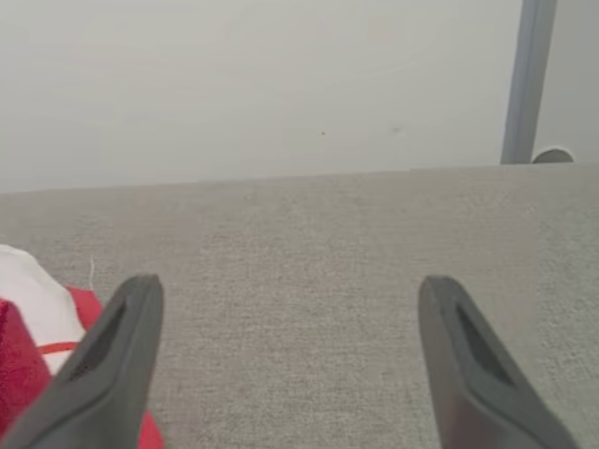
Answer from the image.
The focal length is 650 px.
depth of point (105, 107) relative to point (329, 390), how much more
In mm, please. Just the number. 306
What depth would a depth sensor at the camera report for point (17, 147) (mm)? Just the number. 561
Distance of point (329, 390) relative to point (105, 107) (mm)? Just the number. 388
